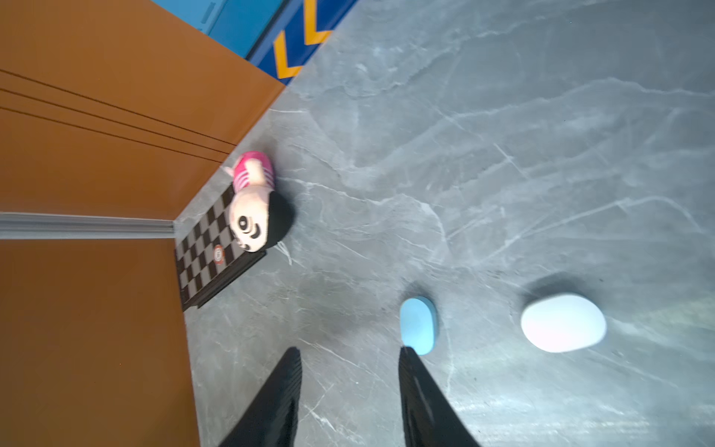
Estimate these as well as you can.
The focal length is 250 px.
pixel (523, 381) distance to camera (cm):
25.0
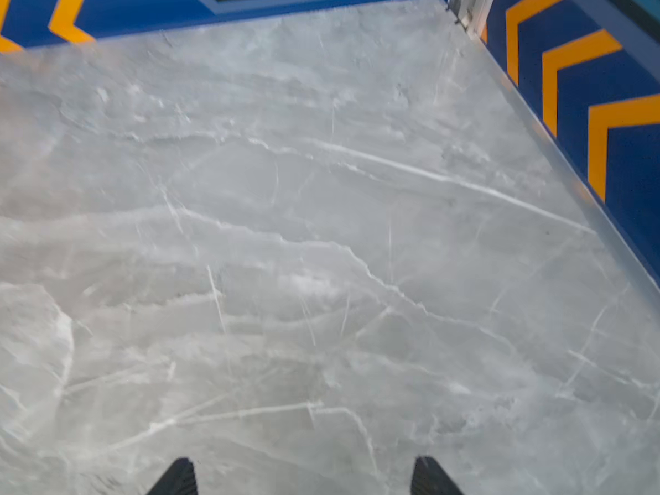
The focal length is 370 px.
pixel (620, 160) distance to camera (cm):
33.6
